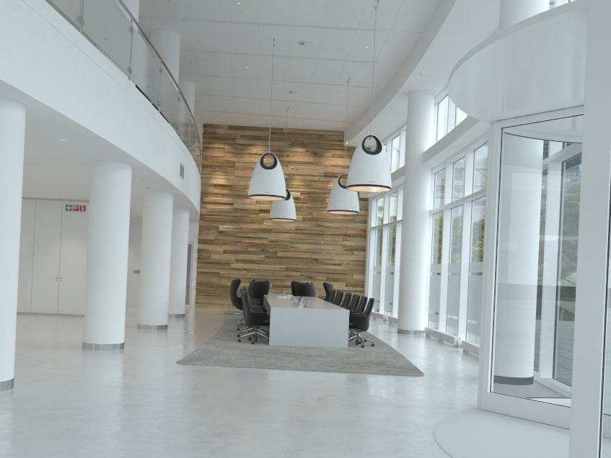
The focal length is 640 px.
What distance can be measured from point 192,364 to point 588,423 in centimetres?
633

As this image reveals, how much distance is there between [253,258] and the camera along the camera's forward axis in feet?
76.4

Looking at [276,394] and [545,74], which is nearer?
[545,74]

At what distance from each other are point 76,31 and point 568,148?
18.7 ft

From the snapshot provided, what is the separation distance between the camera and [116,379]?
7.63 metres

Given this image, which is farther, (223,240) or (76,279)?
(223,240)

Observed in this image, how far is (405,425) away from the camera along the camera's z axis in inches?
232

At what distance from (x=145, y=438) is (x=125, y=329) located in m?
9.27

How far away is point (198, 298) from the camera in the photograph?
23.1 metres

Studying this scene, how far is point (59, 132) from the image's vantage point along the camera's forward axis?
8482mm

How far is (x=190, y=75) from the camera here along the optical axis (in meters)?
17.8

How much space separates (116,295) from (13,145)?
4.09 m

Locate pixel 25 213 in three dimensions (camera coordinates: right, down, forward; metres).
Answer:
(-7.42, -0.41, 16.94)

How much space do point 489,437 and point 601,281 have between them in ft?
7.62

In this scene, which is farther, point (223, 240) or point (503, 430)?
point (223, 240)

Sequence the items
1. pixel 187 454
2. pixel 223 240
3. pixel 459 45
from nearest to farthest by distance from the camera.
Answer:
1. pixel 187 454
2. pixel 459 45
3. pixel 223 240

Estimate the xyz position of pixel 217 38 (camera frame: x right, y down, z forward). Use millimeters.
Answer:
(-2018, -4354, 14969)

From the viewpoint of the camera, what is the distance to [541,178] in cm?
657

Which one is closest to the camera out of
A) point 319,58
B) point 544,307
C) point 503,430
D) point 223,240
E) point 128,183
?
point 503,430

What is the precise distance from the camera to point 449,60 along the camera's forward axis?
1412 cm

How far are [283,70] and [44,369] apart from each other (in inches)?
436

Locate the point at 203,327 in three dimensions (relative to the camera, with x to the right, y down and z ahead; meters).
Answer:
(-2.47, 2.37, 15.27)

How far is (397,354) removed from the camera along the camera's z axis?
11.4m
